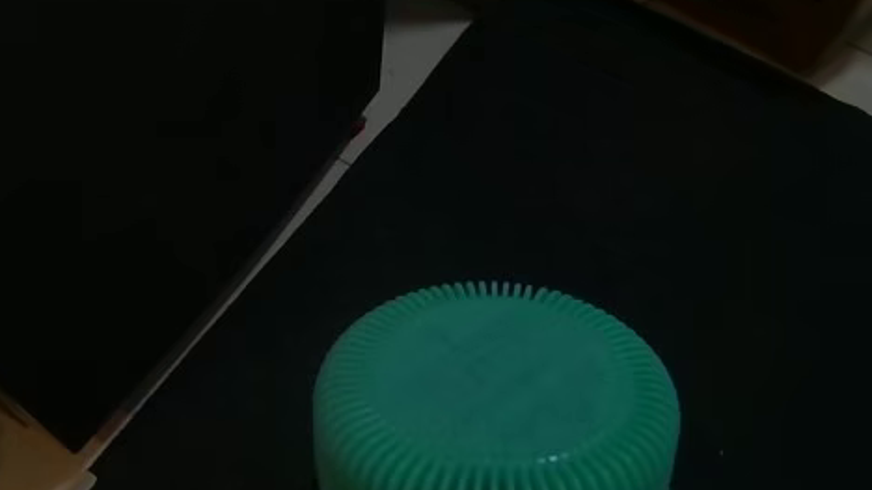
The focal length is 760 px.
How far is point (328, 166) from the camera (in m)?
0.695
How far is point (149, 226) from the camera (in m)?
0.470
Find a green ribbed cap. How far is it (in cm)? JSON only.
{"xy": [496, 421], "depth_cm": 6.5}
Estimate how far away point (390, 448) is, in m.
0.063
